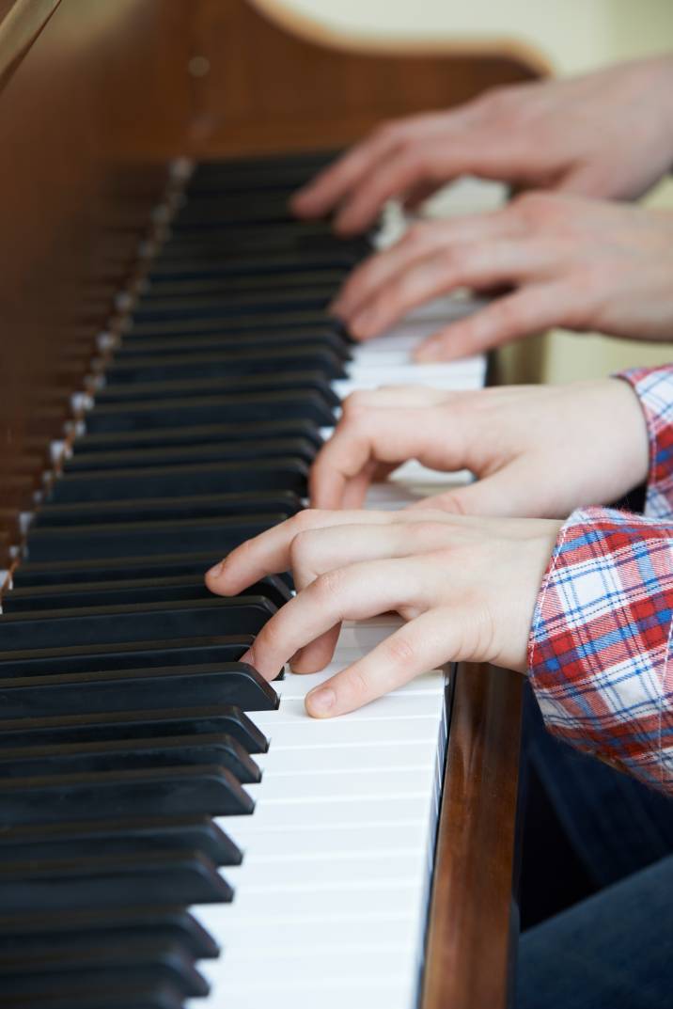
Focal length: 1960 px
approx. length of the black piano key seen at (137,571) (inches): 3.3
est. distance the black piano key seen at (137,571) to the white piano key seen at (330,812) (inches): 5.1
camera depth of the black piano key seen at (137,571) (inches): 24.0
